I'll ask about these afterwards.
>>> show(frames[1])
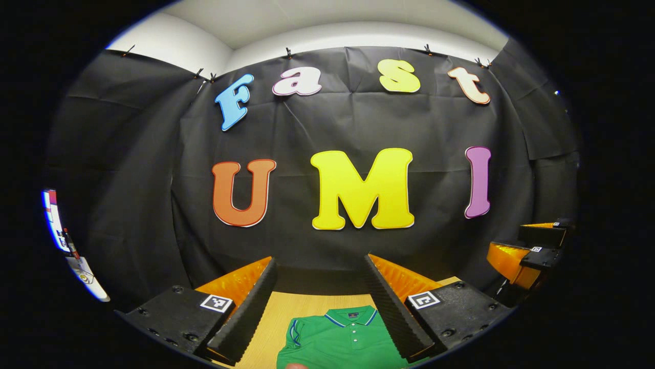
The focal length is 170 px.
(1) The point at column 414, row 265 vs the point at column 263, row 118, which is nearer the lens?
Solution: the point at column 414, row 265
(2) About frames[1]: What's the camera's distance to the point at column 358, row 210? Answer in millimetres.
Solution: 477 millimeters
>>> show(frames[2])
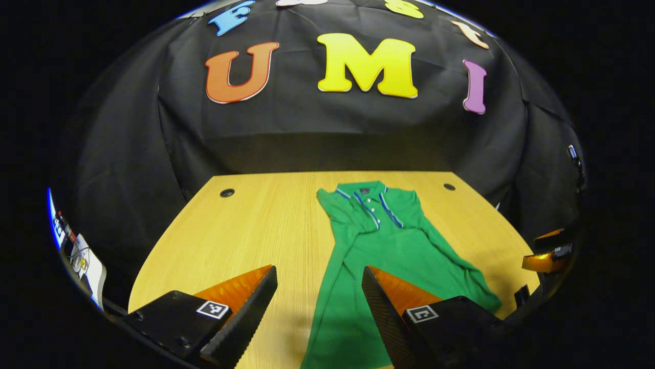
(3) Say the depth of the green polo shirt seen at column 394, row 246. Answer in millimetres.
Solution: 266 millimeters
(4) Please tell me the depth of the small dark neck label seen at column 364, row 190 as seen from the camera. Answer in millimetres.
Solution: 434 millimeters
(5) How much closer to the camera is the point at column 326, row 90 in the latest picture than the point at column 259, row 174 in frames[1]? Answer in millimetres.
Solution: 106 millimeters
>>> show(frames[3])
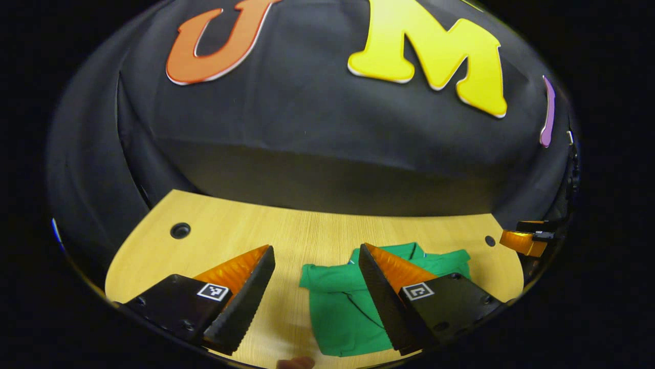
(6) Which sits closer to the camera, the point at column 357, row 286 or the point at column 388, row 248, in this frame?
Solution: the point at column 357, row 286
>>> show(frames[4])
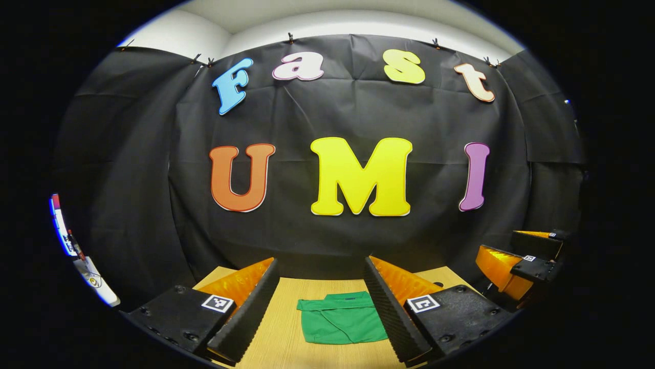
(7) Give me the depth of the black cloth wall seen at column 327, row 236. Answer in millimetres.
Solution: 518 millimeters
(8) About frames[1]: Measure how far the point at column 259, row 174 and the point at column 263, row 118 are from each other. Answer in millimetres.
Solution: 245 millimeters
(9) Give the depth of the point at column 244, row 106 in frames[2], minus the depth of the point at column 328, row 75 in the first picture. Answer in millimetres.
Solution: -84 millimeters
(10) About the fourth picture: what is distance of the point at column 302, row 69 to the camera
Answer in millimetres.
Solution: 446 millimeters
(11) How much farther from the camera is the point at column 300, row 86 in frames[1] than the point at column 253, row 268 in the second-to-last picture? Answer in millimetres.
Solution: 418 millimeters
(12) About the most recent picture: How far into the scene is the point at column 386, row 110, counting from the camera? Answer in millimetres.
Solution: 464 millimeters
